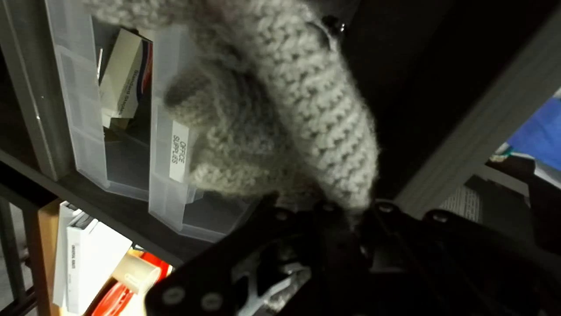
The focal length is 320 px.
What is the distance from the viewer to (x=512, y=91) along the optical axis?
0.516ft

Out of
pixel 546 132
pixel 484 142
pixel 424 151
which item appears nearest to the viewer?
pixel 484 142

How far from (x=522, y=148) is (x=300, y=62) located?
0.236m

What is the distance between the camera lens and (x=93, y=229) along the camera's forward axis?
0.656 m

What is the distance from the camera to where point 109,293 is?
1009mm

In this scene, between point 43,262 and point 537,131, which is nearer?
point 537,131

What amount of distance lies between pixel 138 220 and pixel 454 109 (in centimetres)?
38.5

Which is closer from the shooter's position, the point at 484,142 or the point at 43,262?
the point at 484,142

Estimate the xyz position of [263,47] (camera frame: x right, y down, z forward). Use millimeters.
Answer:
(-6, -38, 111)

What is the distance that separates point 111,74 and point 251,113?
1.121ft

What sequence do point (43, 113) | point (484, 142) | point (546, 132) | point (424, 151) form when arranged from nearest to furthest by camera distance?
point (484, 142), point (424, 151), point (546, 132), point (43, 113)

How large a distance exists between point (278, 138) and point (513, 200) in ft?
1.649

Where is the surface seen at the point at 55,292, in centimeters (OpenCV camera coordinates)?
(-53.0, 31.7, 75.7)

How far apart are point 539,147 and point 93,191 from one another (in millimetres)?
488

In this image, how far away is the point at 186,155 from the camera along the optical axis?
0.330 metres

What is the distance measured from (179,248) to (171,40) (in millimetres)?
260

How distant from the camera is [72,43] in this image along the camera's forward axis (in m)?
0.306

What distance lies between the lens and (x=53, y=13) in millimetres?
292

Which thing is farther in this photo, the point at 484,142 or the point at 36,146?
the point at 36,146

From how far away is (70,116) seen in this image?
1.213ft

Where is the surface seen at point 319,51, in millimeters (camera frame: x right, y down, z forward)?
(14, -38, 115)

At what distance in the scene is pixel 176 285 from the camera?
0.085 metres

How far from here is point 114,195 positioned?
43.1cm
